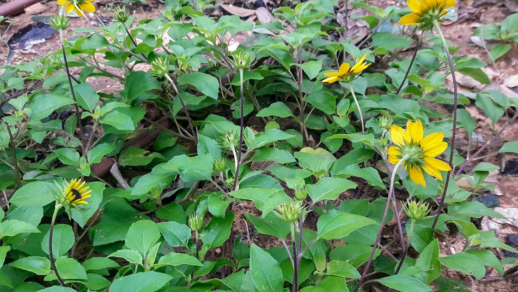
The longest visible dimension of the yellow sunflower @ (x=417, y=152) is 5.8 cm.
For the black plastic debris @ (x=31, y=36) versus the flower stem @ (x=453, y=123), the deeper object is the black plastic debris.
